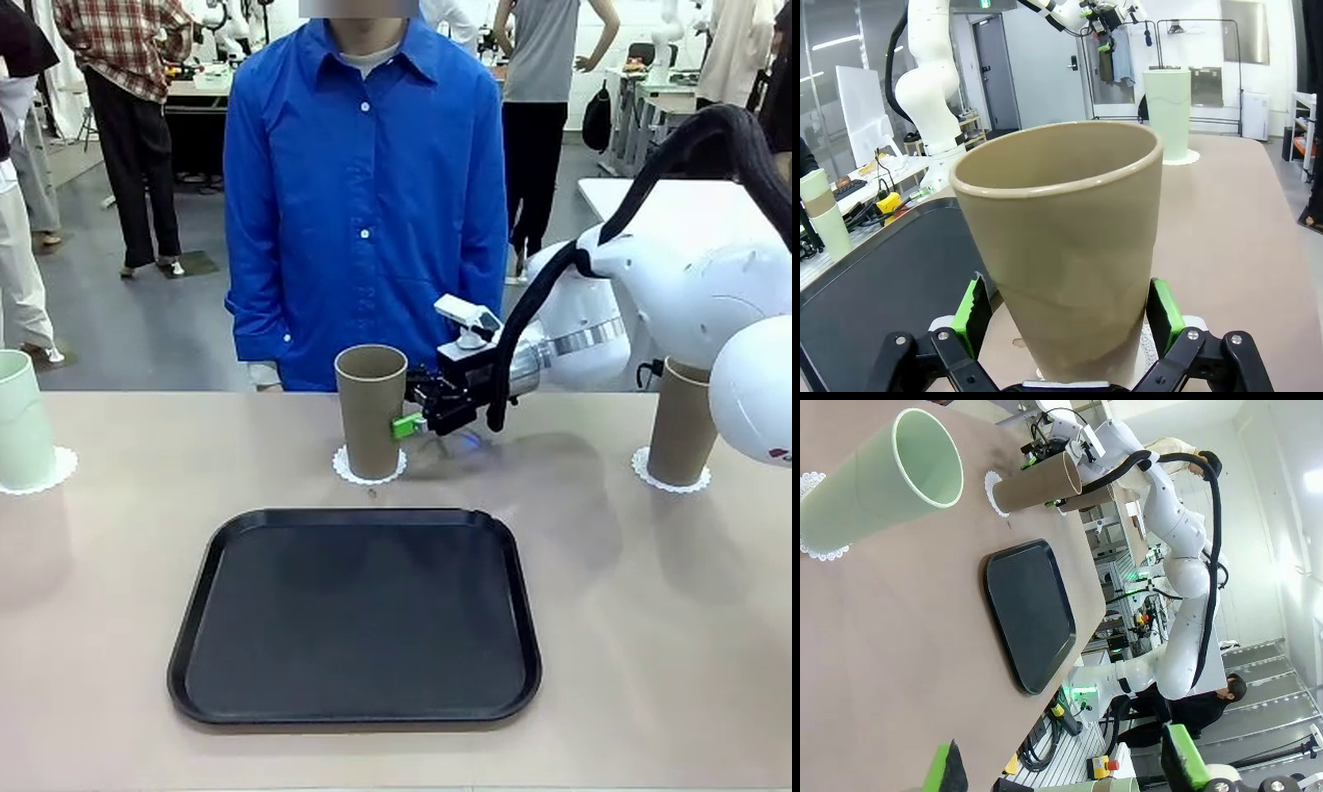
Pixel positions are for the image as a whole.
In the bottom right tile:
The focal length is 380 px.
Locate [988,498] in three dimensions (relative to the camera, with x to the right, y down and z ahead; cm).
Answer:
(-13.7, -18.4, 68.4)

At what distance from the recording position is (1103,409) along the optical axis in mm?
3637

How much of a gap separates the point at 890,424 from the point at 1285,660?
518.3 centimetres

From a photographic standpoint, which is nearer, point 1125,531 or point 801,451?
point 801,451

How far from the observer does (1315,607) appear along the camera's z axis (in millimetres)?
3514

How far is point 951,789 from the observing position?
0.355ft

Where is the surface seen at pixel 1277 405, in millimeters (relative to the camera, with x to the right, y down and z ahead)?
(2378, -2118, 3316)

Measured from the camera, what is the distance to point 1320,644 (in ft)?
11.712

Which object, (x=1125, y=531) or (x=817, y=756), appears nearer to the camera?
(x=817, y=756)

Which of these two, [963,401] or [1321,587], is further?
[1321,587]

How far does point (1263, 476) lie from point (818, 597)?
200.50 inches

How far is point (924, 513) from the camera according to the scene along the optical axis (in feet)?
0.906

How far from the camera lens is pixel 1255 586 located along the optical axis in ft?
14.966

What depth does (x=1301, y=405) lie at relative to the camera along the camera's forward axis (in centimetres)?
281.2

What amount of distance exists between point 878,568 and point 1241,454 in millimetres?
5079

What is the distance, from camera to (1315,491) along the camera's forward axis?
307.3 cm

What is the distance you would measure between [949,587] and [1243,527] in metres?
4.811

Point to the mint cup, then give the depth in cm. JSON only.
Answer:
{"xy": [883, 488], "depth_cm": 24.3}
